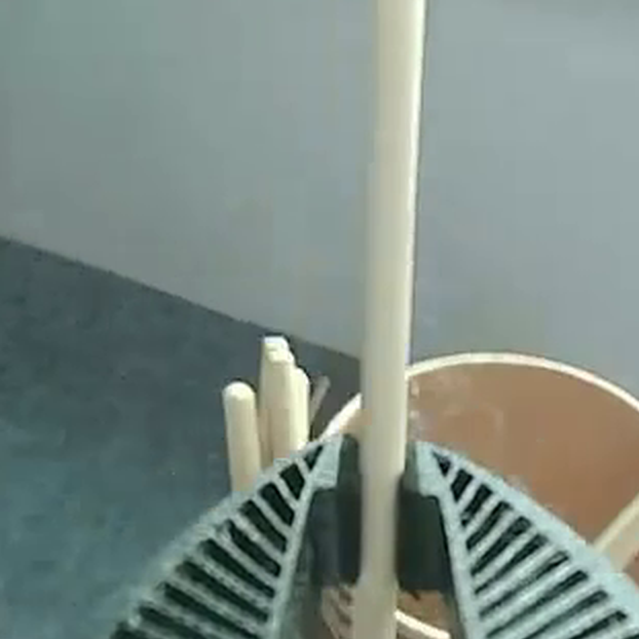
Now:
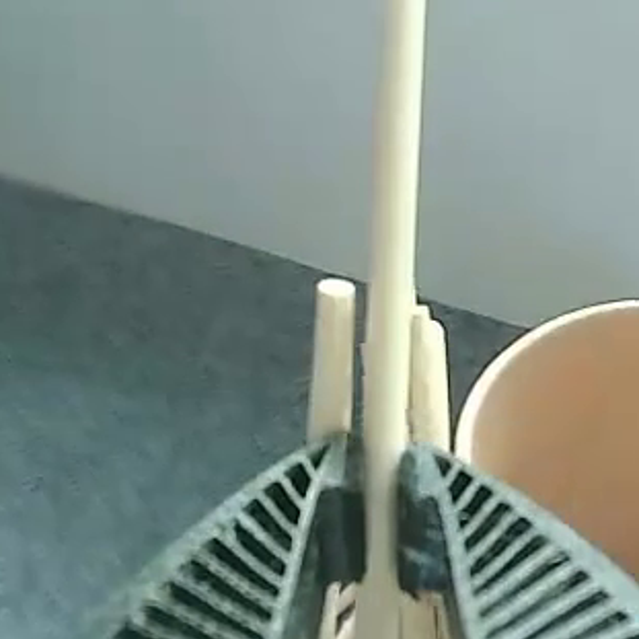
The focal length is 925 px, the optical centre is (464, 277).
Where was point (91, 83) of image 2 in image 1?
[13, 125]
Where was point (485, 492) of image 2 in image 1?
on the gripper
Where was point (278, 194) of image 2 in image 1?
[191, 239]
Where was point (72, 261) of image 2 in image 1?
out of view
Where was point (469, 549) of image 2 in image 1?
on the gripper
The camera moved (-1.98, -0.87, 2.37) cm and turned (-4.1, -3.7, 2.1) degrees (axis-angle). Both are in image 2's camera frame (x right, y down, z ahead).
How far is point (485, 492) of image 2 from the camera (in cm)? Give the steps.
Match in image 1: it moves with the camera, so can't triangulate
Depth ≈ 11.3 cm
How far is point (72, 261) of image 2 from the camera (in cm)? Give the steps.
Match in image 1: out of view, so can't triangulate
Depth ≈ 56.2 cm
